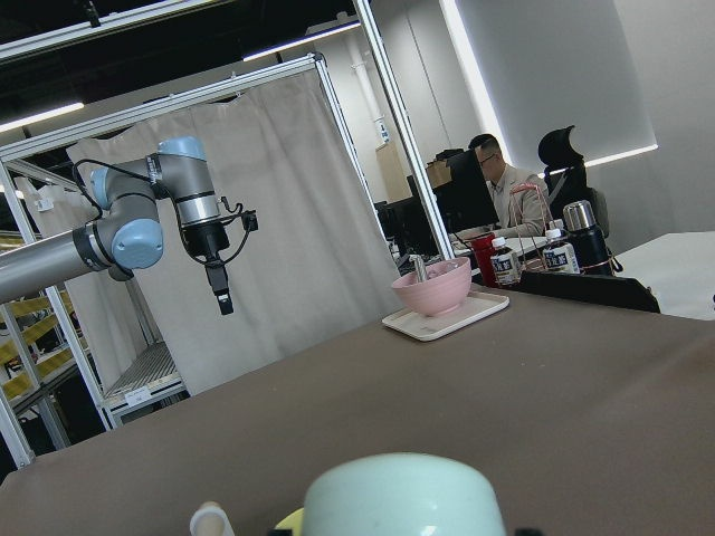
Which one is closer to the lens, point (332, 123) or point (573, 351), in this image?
Point (573, 351)

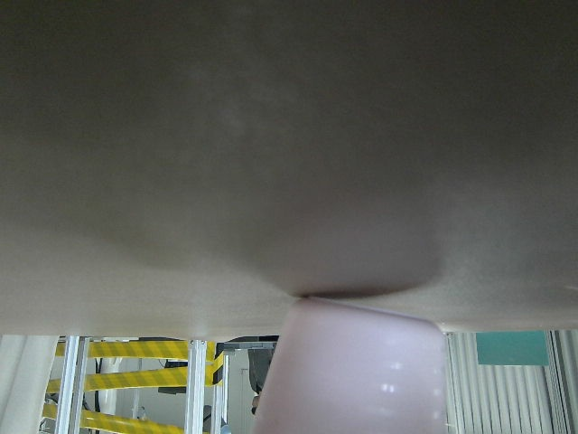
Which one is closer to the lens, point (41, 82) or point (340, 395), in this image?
Point (41, 82)

